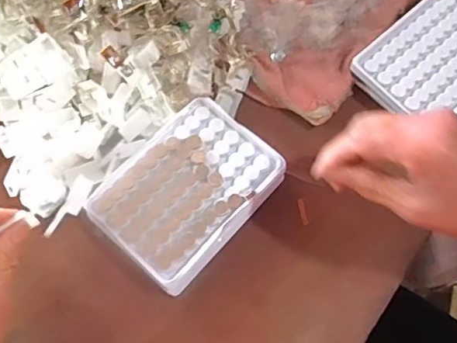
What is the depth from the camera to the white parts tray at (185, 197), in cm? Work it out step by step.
Edge pixels: (243, 126), (125, 255)
Physical size parallel to the image plane: about 13.8 cm
Size in pixels = sqrt((243 - 125)^2 + (255 - 126)^2) = 175 px
Focal length: about 490 px
Depth = focal length * physical size / size in pixels = 490 * 13.8 / 175 = 38.6 cm
